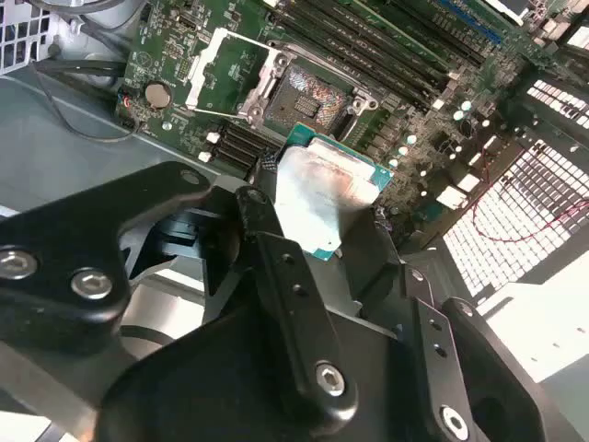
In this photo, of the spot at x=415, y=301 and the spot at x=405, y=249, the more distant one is the spot at x=405, y=249.
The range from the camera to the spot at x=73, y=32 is 11.4 in.
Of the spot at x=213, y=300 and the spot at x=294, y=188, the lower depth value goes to the spot at x=213, y=300.
